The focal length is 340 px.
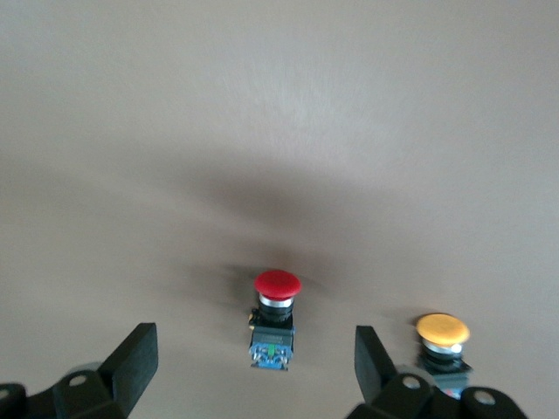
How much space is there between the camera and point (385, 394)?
10.0cm

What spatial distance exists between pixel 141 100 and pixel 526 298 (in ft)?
1.201

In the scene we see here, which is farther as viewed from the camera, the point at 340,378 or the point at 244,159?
the point at 340,378

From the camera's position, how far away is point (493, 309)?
0.969 feet

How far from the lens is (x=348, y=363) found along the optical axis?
310 mm

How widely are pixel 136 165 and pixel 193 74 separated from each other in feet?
0.286

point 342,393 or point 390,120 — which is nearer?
point 390,120

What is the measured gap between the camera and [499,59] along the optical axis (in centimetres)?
25.5

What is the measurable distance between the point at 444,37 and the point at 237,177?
19.2 centimetres

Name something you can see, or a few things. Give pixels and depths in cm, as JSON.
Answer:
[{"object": "orange-yellow-capped button", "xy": [441, 330], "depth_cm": 28.0}]

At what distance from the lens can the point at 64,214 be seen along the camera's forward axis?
288 millimetres

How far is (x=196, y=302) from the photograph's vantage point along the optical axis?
30.1 cm

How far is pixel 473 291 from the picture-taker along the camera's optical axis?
0.959ft

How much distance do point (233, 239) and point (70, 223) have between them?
142 mm

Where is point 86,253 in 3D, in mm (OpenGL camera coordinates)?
(-172, -38, -295)

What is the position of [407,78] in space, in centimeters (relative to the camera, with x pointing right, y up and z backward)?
(9.7, 10.2, -26.0)

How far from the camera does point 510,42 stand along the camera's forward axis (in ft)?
0.828
